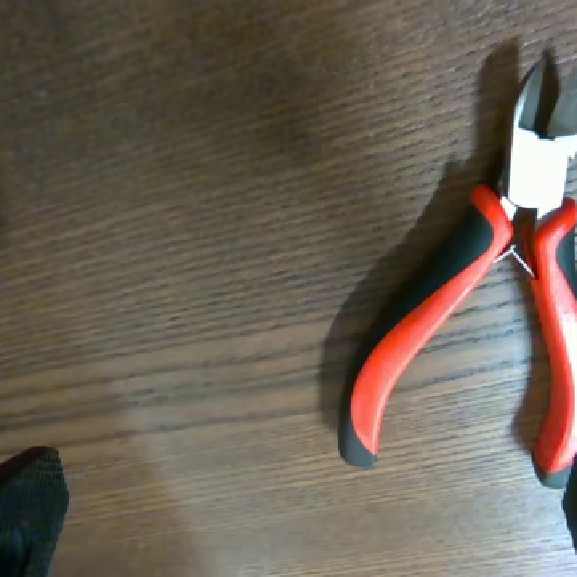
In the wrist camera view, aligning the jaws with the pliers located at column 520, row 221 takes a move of 5 cm to the right and 3 cm up.
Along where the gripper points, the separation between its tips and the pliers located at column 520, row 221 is 5 cm.
